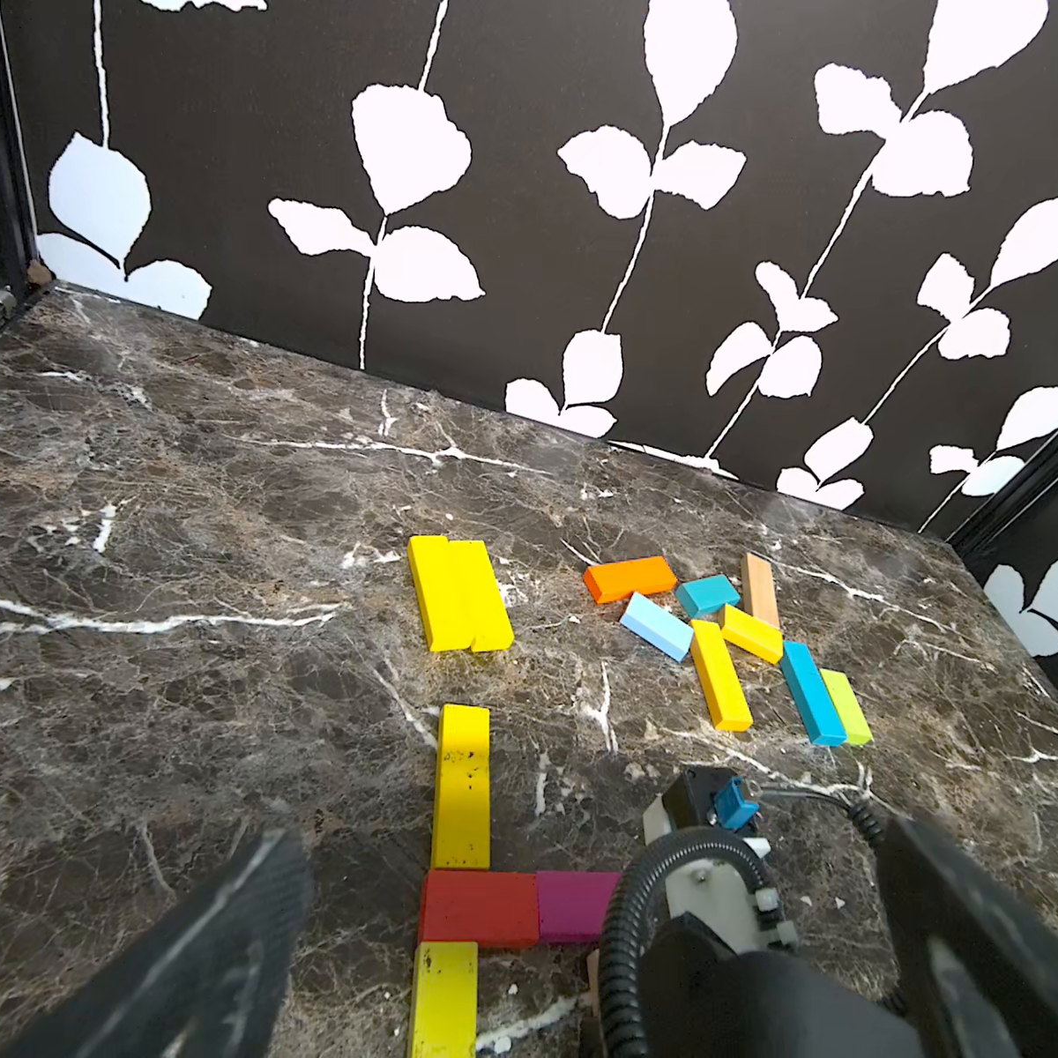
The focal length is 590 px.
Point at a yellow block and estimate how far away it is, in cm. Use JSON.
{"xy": [725, 699], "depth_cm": 47.5}
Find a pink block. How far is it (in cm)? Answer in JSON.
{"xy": [572, 890], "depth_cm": 32.9}
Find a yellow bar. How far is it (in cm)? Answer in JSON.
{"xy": [466, 777], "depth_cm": 34.9}
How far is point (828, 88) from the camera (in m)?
0.54
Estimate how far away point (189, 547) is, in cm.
39.4
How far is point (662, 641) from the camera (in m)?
0.50
